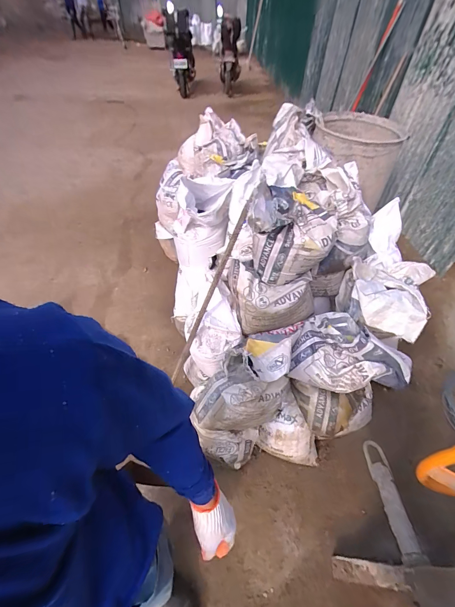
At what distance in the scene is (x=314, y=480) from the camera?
4.282ft

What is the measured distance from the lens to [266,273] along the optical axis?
1.14m

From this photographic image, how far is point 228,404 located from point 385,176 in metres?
1.70

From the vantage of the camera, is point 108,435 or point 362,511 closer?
point 108,435

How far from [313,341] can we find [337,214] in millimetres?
531

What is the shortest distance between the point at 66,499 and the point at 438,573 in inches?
44.32

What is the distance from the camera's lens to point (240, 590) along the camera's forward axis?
1.04 m

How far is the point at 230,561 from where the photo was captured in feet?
3.61

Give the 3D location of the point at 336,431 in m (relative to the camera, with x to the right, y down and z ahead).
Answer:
(0.447, 0.526, 1.181)

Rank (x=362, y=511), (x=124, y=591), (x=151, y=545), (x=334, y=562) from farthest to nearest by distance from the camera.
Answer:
1. (x=362, y=511)
2. (x=334, y=562)
3. (x=151, y=545)
4. (x=124, y=591)

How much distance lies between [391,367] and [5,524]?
48.47 inches

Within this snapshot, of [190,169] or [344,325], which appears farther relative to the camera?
[190,169]

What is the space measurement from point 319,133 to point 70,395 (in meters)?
2.11

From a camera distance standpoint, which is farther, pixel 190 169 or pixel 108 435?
pixel 190 169

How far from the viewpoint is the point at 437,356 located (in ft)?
5.63

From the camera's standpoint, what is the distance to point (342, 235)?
1211 millimetres

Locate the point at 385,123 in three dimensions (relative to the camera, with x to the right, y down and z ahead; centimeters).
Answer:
(105.7, -120.6, 192.7)

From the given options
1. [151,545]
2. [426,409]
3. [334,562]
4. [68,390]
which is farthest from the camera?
[426,409]

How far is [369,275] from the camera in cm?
127.4

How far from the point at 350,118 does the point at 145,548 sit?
2.55 metres

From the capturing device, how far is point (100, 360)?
5.87 inches

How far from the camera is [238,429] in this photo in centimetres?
120.5

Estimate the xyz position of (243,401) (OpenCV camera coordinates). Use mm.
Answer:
(62, 373, 1098)
